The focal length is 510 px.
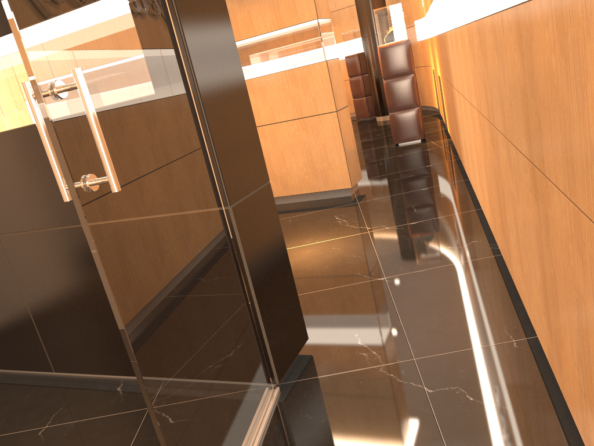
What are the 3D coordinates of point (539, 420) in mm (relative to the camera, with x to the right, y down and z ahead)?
(896, 731, 1903)

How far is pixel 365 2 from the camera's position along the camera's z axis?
10461 mm

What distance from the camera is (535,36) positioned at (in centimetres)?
143

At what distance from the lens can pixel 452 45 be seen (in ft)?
14.4

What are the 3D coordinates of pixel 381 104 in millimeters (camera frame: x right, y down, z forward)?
(1827, -2538, 11058)

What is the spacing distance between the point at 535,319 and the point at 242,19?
4.36m

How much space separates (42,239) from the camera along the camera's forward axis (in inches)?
106

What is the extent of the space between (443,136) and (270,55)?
3.52 m

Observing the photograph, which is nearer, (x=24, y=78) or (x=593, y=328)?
(x=593, y=328)

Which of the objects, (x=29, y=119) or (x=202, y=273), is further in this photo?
(x=29, y=119)

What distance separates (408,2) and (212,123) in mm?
9821

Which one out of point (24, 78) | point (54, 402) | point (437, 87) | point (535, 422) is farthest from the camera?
point (437, 87)

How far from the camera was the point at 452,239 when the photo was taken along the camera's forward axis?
12.4 ft

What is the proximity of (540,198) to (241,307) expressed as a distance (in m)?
1.24

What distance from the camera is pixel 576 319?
4.84 ft

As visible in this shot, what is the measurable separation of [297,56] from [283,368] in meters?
3.71

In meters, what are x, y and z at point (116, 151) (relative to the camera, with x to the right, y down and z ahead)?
(-0.52, -0.21, 1.49)

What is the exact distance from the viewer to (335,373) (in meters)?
2.49

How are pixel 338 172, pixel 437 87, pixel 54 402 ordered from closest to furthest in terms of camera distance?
pixel 54 402 < pixel 338 172 < pixel 437 87

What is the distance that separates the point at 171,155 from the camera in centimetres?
181

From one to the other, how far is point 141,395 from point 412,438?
1.46m

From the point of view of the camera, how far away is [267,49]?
5.40 metres

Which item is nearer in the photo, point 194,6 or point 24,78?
point 194,6
